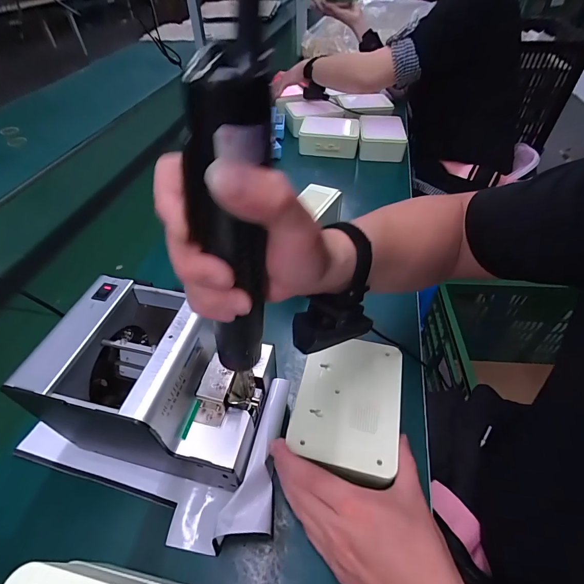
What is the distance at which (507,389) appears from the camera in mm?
1172

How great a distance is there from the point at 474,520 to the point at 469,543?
2.2 cm

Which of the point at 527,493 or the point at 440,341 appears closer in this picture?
the point at 527,493

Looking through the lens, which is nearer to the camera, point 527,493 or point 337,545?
point 337,545

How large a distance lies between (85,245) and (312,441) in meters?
0.527

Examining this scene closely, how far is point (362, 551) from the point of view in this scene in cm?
25.0

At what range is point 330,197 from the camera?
0.507 m

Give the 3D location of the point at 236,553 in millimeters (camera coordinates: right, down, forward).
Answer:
(-49, 232, 305)

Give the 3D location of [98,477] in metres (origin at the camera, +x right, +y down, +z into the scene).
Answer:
(-0.195, 0.187, 0.346)

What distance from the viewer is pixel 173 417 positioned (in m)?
0.297

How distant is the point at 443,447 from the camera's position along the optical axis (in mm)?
435

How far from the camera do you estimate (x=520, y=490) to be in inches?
14.59

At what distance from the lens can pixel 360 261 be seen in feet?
0.848

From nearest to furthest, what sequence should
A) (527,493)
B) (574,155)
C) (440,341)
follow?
(527,493) < (440,341) < (574,155)

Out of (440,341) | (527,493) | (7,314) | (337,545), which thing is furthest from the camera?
(440,341)

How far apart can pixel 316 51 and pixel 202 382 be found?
133.2 cm

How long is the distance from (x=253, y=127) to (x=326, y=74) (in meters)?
0.790

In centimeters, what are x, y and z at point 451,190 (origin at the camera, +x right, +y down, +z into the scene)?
(41.1, -26.4, 86.1)

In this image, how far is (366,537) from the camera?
0.252 metres

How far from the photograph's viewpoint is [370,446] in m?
0.315

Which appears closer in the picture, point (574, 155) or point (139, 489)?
point (139, 489)

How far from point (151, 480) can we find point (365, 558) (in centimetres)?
21.7
